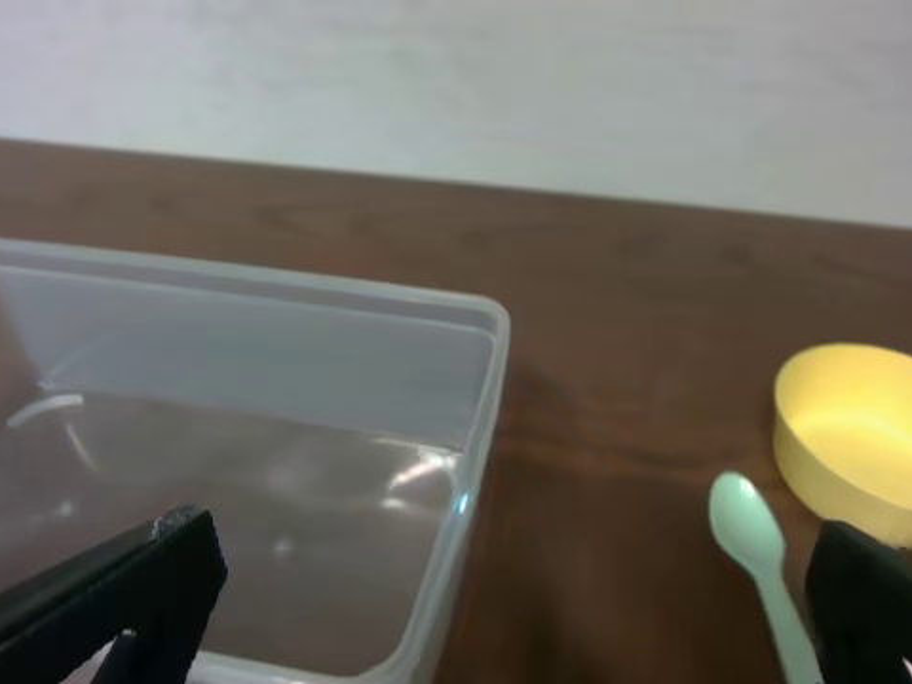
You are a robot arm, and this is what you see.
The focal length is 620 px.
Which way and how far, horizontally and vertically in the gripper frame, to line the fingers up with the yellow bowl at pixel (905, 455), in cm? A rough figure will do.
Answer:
right by 23; down by 14
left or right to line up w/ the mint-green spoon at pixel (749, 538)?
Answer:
right
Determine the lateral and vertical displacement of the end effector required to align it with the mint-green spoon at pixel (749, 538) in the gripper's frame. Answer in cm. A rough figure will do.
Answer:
right by 12; down by 14
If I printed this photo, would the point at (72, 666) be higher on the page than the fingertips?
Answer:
no
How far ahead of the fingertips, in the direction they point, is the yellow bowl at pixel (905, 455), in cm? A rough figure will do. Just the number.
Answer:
22
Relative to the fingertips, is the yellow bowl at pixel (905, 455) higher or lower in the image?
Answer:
higher
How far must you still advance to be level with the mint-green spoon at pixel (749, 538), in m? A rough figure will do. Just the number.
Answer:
0.16
